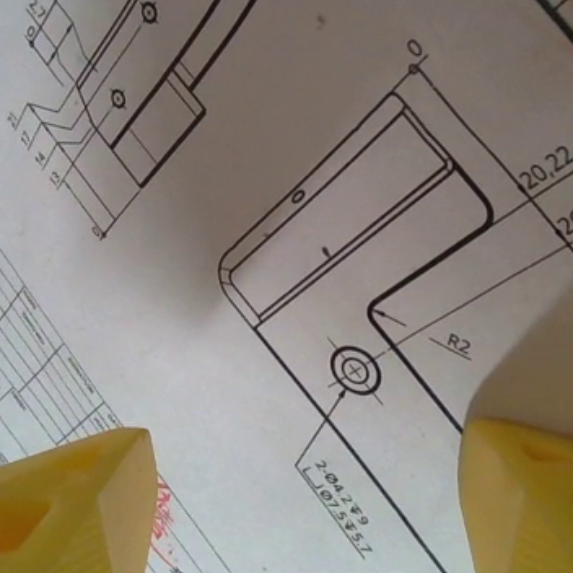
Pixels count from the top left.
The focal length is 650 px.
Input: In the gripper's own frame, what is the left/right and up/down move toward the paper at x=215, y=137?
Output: left 13 millimeters and up 41 millimeters
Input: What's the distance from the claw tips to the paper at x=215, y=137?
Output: 49 millimeters
